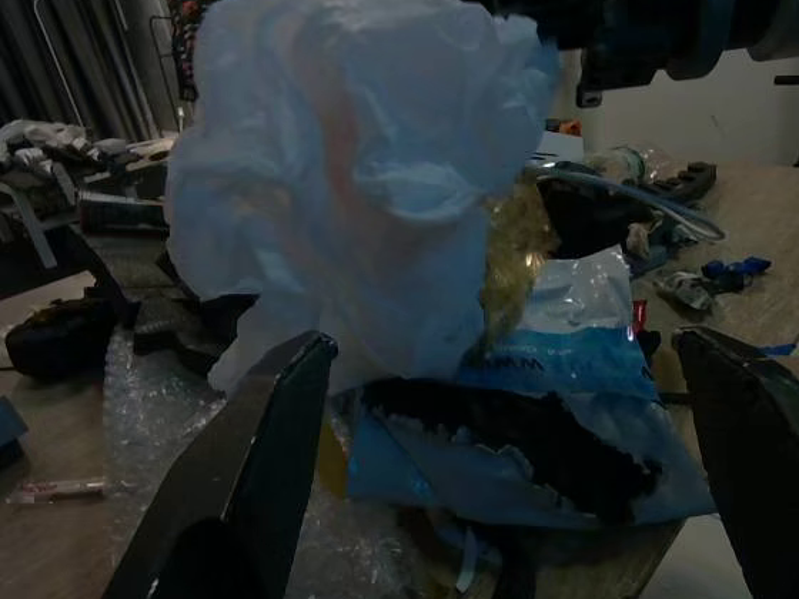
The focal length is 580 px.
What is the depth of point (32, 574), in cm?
29.0
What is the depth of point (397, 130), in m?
0.20
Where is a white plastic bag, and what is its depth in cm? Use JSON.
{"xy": [373, 104], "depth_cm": 19.4}
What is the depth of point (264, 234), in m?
0.22
